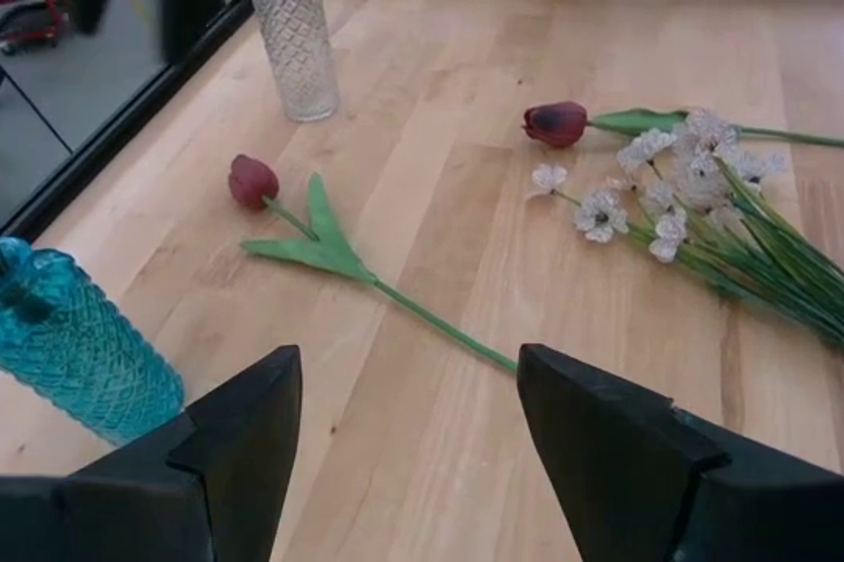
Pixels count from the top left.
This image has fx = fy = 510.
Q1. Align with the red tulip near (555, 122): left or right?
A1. Right.

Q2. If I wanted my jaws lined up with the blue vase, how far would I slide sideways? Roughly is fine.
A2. 14 cm to the left.

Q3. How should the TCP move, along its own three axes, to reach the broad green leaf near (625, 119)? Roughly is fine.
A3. 18 cm to the right, then 4 cm up, then 29 cm forward.

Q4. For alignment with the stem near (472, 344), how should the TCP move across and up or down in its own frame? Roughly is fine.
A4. 5 cm to the right, then 8 cm down.

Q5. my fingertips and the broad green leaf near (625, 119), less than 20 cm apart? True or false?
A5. False.

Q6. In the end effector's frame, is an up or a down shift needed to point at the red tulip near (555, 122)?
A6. Up.

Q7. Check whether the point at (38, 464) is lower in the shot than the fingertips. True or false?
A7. True.

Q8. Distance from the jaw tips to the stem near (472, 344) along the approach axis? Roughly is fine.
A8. 17 cm.

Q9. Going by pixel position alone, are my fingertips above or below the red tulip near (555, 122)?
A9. Below.

